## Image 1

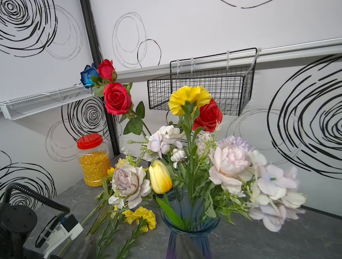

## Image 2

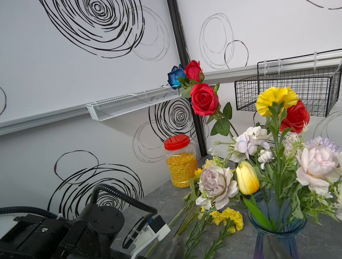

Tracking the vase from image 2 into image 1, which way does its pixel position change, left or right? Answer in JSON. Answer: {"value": "left"}
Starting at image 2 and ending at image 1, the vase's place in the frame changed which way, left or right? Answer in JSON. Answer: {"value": "left"}
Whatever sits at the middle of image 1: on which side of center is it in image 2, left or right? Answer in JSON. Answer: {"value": "right"}
